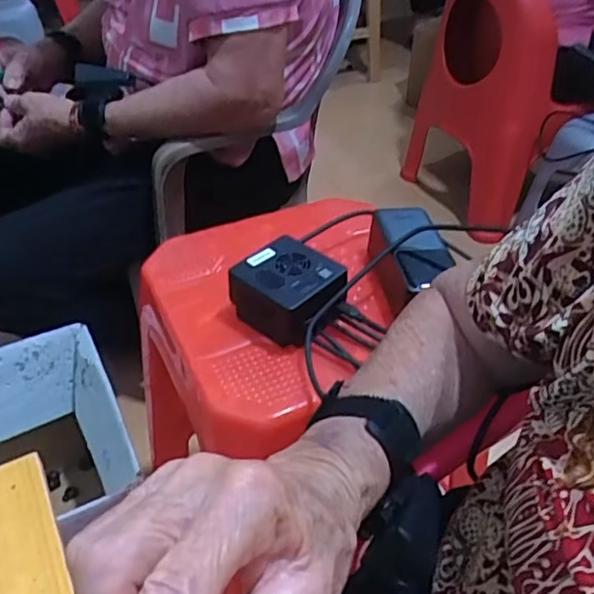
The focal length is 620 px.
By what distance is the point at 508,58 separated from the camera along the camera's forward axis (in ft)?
3.834

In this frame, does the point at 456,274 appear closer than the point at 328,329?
Yes

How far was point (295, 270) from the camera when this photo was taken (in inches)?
20.58

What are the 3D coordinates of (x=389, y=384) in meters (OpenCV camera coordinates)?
(0.053, 0.050, 0.352)

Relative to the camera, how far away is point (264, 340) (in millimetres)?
525

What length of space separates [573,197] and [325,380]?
25.0cm

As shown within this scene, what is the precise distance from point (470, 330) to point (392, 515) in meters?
0.127

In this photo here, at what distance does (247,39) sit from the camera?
68.5cm

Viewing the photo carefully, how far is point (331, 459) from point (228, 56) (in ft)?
1.778

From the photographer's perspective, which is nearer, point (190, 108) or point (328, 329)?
point (328, 329)

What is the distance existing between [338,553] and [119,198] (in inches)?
26.38

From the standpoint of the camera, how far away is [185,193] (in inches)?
33.03

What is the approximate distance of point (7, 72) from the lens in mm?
817

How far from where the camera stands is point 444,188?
1.685m

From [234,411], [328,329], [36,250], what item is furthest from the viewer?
[36,250]

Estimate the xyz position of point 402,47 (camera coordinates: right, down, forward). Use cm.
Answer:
(39.1, -92.8, 228.8)

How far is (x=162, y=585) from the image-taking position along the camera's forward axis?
0.603 ft

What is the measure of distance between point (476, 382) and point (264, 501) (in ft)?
0.753

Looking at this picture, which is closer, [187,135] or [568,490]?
[568,490]

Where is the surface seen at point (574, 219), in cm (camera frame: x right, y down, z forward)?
(13.3, -3.7, 29.6)

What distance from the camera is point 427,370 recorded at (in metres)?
0.369

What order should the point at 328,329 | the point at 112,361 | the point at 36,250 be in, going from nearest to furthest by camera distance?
the point at 328,329 → the point at 36,250 → the point at 112,361

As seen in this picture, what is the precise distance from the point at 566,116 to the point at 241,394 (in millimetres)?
1089
